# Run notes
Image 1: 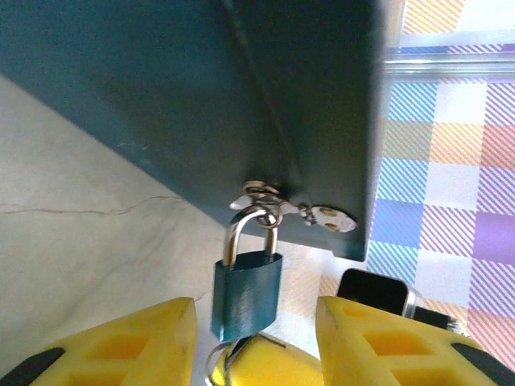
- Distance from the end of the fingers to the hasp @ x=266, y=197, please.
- 1.4 inches.
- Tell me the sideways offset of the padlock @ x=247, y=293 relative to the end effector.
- Left 0.1 inches.
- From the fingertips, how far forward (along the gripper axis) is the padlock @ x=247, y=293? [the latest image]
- 0.3 inches.
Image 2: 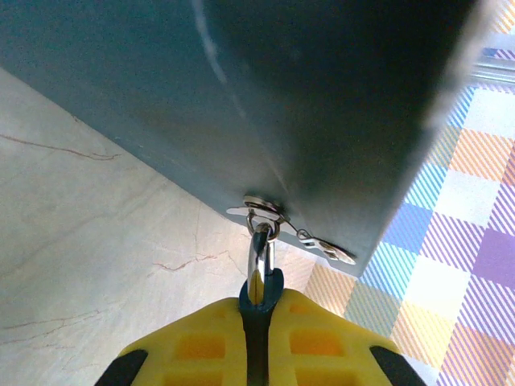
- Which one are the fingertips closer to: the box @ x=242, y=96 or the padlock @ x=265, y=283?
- The padlock.
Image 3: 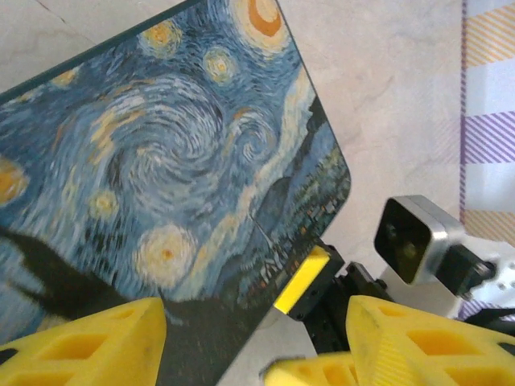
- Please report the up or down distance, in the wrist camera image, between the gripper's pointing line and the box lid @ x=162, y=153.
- Up 1.4 inches.
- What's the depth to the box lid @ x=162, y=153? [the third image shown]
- 4.4 inches.
